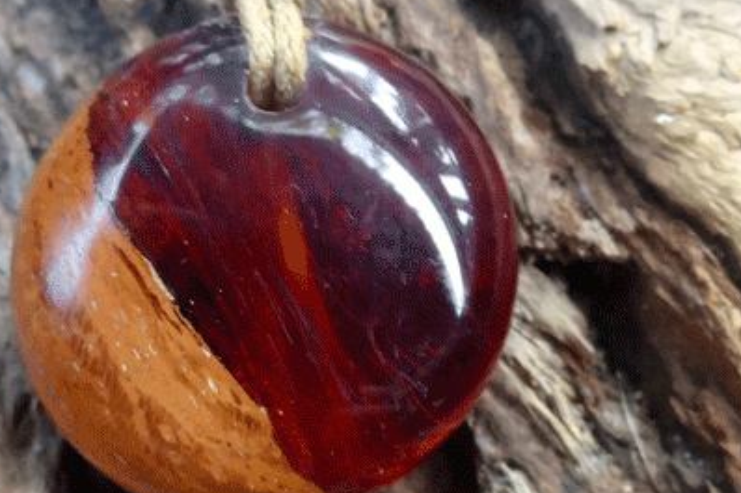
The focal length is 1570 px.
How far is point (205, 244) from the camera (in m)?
0.092
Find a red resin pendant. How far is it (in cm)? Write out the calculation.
Location: (265, 276)
Endpoints: (30, 376), (499, 175)
Span in pixels = √((499 − 30)² + (376 − 175)²) = 510 px
True span ≈ 3.0 cm
Depth = focal length × true span ÷ span in pixels = 1570 × 3.0 ÷ 510 = 9.2 cm
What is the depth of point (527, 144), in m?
0.103
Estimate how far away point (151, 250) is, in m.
0.093
